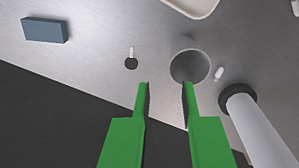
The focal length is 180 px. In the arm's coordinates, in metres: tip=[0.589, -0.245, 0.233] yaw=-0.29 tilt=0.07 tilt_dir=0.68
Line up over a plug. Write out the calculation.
Plug: pixel (218, 74)
Where the gripper would land: (160, 27)
Error right in the image ≈ 0.124 m
Error up in the image ≈ -0.103 m
Image right, in the arm's axes = (cos(yaw), sin(yaw)) = (cos(-0.29), sin(-0.29)) = (0.958, -0.286)
Image up, in the arm's axes = (-sin(yaw), cos(yaw)) = (0.286, 0.958)
Move = error right × image right + error up × image up = 0.124 × (0.958, -0.286) + (-0.103) × (0.286, 0.958) = (0.089, -0.134) m
New position = tip + move = (0.589, -0.245) + (0.089, -0.134) = (0.678, -0.379) m
Length of the move = √(0.089² + (-0.134)²) = 0.161 m
Lined up before moving (within 0.02 m)? 0.161 ≥ 0.02, so no
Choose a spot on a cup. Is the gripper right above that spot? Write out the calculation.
Cup: pixel (187, 62)
Where the gripper would land: (160, 27)
Error right in the image ≈ 0.051 m
Error up in the image ≈ -0.064 m
Image right, in the arm's axes = (cos(yaw), sin(yaw)) = (cos(-0.29), sin(-0.29)) = (0.958, -0.286)
Image up, in the arm's axes = (-sin(yaw), cos(yaw)) = (0.286, 0.958)
Move = error right × image right + error up × image up = 0.051 × (0.958, -0.286) + (-0.064) × (0.286, 0.958) = (0.031, -0.076) m
New position = tip + move = (0.589, -0.245) + (0.031, -0.076) = (0.620, -0.321) m
Length of the move = √(0.031² + (-0.076)²) = 0.082 m
Lined up (within 0.02 m)? 0.082 ≥ 0.02, so no
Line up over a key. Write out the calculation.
Key: pixel (131, 61)
Where the gripper would land: (160, 27)
Error right in the image ≈ -0.063 m
Error up in the image ≈ -0.068 m
Image right, in the arm's axes = (cos(yaw), sin(yaw)) = (cos(-0.29), sin(-0.29)) = (0.958, -0.286)
Image up, in the arm's axes = (-sin(yaw), cos(yaw)) = (0.286, 0.958)
Move = error right × image right + error up × image up = -0.063 × (0.958, -0.286) + (-0.068) × (0.286, 0.958) = (-0.080, -0.047) m
New position = tip + move = (0.589, -0.245) + (-0.080, -0.047) = (0.509, -0.292) m
Length of the move = √((-0.080)² + (-0.047)²) = 0.093 m
Lined up before moving (within 0.02 m)? 0.093 ≥ 0.02, so no
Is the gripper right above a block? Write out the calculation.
Block: pixel (45, 30)
Where the gripper would land: (160, 27)
Error right in the image ≈ -0.205 m
Error up in the image ≈ 0.005 m
Image right, in the arm's axes = (cos(yaw), sin(yaw)) = (cos(-0.29), sin(-0.29)) = (0.958, -0.286)
Image up, in the arm's axes = (-sin(yaw), cos(yaw)) = (0.286, 0.958)
Move = error right × image right + error up × image up = -0.205 × (0.958, -0.286) + 0.005 × (0.286, 0.958) = (-0.195, 0.063) m
New position = tip + move = (0.589, -0.245) + (-0.195, 0.063) = (0.394, -0.182) m
Length of the move = √((-0.195)² + 0.063²) = 0.205 m
Lined up (within 0.02 m)? 0.205 ≥ 0.02, so no
